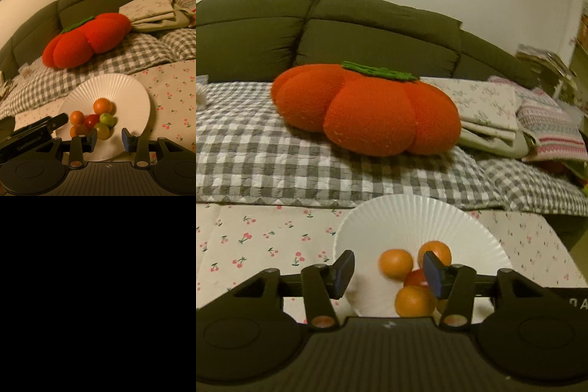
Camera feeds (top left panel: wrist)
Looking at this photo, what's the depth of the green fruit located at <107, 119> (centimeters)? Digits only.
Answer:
21.5
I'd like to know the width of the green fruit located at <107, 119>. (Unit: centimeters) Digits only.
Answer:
2.1
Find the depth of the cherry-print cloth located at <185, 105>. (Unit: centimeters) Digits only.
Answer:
20.7
